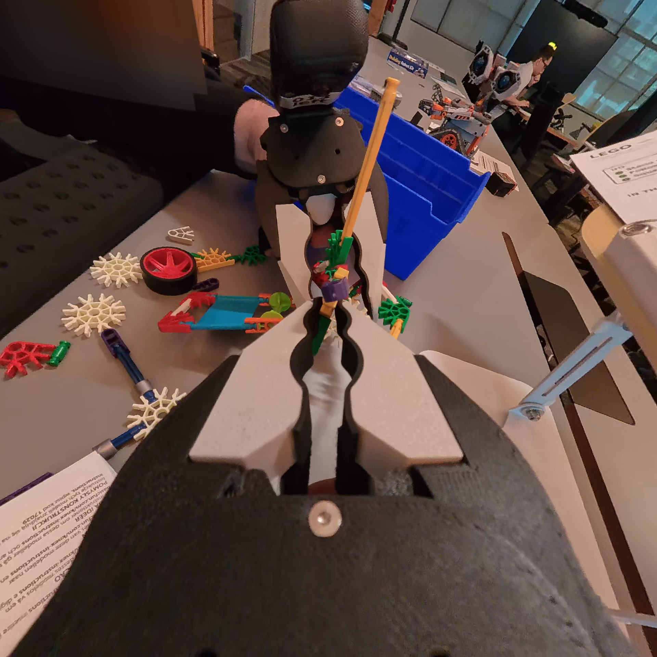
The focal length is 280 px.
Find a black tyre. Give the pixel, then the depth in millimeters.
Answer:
(169, 270), 248 millimeters

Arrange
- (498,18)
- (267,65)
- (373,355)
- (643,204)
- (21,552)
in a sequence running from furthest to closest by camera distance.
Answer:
(498,18), (267,65), (643,204), (21,552), (373,355)

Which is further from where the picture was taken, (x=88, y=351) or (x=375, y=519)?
(x=88, y=351)

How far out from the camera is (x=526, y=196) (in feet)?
2.476

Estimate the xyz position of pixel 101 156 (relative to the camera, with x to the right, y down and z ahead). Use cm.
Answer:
(-23.7, -17.9, 28.7)

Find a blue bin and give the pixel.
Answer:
[419,188]

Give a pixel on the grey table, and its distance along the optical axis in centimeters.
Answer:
(89, 398), 18.2 centimeters

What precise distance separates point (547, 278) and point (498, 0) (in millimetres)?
7579

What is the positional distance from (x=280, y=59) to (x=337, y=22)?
0.092 feet

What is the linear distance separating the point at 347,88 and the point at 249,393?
0.526 metres

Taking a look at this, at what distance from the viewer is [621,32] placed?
4678 millimetres

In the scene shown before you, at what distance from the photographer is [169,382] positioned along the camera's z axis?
20.4 cm

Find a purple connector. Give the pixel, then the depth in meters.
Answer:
(334, 290), 0.117 meters

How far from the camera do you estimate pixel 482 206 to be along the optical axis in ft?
2.002

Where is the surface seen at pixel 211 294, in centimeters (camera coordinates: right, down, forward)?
(-10.1, -2.9, 23.7)

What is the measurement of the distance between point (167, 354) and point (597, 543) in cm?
39.1

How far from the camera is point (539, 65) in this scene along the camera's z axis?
7.765 feet

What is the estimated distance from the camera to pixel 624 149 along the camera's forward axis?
0.777 feet

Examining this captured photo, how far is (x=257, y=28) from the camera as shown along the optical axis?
3.244m

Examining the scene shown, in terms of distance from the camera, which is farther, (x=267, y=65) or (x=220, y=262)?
(x=267, y=65)

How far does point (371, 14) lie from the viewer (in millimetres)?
3358
